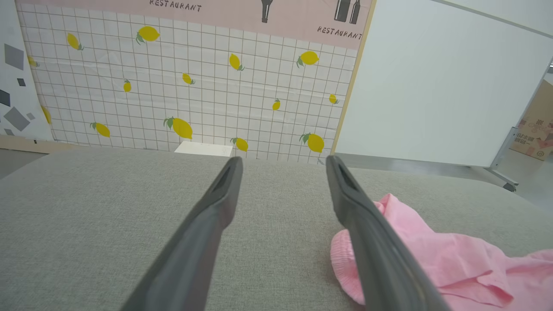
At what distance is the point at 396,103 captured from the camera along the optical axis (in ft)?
3.409

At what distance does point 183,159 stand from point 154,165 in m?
0.051

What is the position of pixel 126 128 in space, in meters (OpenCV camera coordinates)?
(-0.641, -0.078, 0.886)

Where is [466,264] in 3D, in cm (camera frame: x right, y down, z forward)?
(18.9, 11.7, 19.6)

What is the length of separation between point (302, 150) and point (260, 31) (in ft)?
1.692

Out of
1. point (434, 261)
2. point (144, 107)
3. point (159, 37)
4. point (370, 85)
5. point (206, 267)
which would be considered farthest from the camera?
point (370, 85)

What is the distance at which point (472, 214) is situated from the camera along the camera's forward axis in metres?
0.356

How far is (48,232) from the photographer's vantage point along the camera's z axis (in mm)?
221

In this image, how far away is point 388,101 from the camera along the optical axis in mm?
1030

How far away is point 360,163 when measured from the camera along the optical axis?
3.882 ft

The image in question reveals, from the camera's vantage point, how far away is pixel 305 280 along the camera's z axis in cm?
21.2

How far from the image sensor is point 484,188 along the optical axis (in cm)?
47.4

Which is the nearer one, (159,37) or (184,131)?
(159,37)

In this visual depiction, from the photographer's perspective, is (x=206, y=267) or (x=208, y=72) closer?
(x=206, y=267)

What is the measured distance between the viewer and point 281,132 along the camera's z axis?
0.926m

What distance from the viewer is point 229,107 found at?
0.867 m

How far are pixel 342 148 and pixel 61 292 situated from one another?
44.26 inches

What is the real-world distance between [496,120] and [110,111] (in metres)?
1.929

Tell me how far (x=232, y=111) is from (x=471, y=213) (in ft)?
2.578

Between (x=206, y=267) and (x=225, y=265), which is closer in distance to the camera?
(x=206, y=267)

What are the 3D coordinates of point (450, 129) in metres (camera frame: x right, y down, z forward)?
(0.961, -0.093, 1.122)

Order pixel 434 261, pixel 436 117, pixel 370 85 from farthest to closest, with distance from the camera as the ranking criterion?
pixel 436 117, pixel 370 85, pixel 434 261

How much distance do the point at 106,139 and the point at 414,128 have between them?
4.935ft
